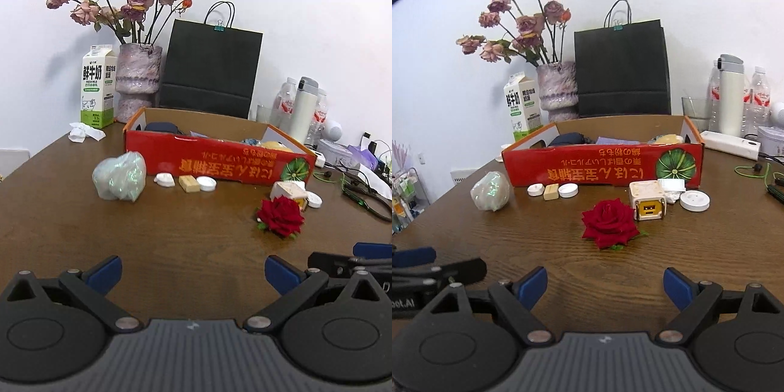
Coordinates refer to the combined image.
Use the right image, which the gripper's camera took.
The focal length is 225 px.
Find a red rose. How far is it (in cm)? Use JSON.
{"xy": [609, 225], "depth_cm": 22.1}
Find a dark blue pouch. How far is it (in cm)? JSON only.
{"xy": [568, 139], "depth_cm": 45.9}
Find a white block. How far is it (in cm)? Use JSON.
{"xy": [672, 184], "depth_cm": 27.8}
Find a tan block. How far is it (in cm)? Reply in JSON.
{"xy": [550, 191], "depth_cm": 32.7}
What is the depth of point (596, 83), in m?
0.531
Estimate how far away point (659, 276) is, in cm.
19.5
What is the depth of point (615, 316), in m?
0.166
